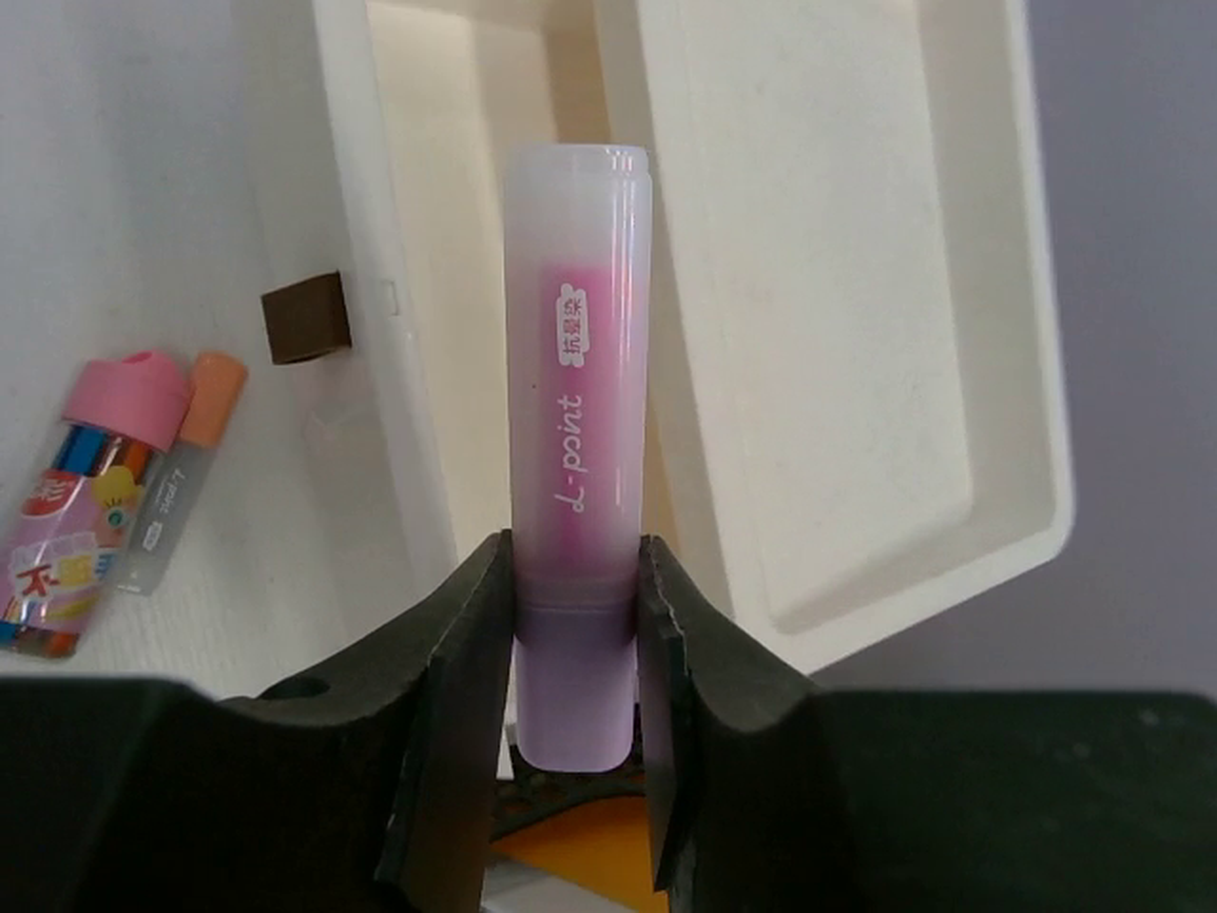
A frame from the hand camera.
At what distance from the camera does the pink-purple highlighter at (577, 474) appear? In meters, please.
It's about 0.129 m away.

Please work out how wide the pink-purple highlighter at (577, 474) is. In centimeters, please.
Just about 2.4 cm.

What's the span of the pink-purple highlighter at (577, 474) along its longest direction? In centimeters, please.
My estimate is 11.6 cm.

